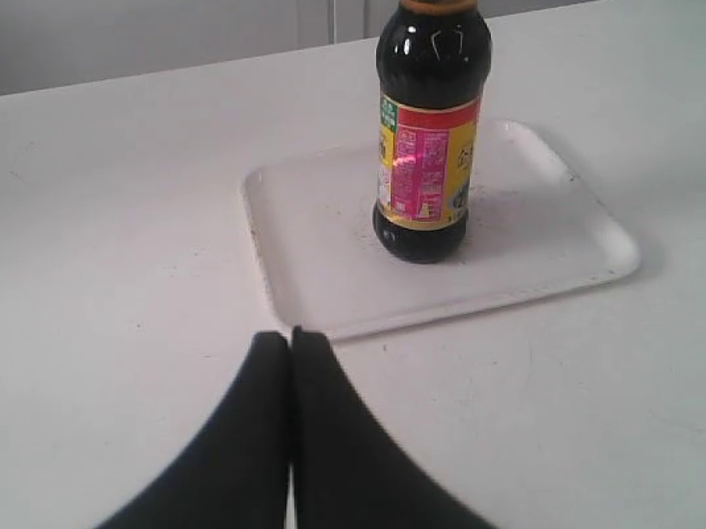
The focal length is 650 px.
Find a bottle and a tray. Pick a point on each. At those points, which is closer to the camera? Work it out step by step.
Bottle: at (434, 46), depth ≈ 35.0 cm
Tray: at (543, 238), depth ≈ 47.1 cm
Compare the depths: 35.0 < 47.1
Closer: bottle
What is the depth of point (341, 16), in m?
1.080
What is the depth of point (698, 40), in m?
0.663
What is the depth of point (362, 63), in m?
0.692
